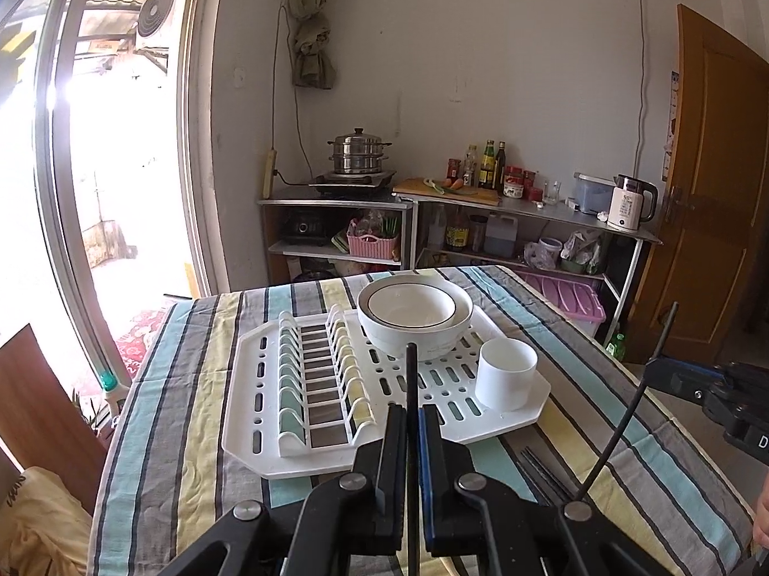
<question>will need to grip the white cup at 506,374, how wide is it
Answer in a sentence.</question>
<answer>The physical width of the white cup at 506,374 comes out to 6.8 centimeters.</answer>
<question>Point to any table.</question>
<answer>197,437</answer>
